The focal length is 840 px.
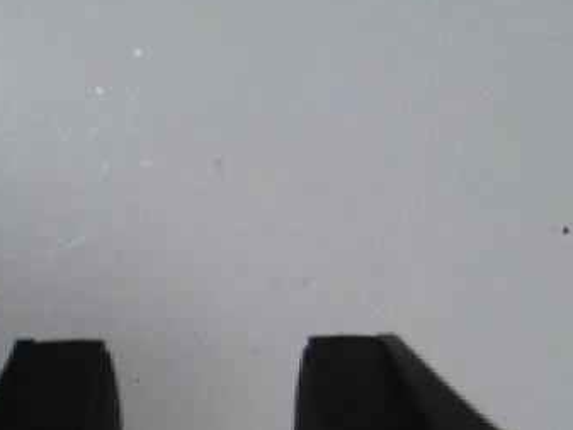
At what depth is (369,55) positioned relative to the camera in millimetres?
395

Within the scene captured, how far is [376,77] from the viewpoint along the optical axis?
39.1cm

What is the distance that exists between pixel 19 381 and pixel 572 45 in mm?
376

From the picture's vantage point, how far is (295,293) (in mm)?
344

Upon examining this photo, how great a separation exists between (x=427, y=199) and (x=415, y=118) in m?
0.04

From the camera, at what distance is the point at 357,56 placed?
394 mm

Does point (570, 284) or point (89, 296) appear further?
point (570, 284)

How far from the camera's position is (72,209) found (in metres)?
0.34

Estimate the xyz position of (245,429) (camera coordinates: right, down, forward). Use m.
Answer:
(-0.016, 0.080, 0.320)

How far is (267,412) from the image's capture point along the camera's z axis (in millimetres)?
324

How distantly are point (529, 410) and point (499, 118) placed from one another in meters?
0.13

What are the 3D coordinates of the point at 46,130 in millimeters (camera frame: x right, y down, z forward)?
(-103, -36, 350)

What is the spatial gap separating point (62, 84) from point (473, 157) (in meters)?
0.18

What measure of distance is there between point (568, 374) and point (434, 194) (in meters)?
0.09

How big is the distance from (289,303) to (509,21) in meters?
0.18

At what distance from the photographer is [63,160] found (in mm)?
346

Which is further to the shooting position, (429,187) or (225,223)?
(429,187)

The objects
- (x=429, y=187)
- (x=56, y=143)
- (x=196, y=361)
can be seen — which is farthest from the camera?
(x=429, y=187)

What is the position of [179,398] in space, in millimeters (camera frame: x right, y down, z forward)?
(-41, 70, 319)

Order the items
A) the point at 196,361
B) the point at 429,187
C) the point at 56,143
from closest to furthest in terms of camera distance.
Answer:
the point at 196,361 → the point at 56,143 → the point at 429,187

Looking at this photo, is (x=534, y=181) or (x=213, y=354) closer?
(x=213, y=354)

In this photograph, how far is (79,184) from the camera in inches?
13.53

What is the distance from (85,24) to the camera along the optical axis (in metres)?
0.37
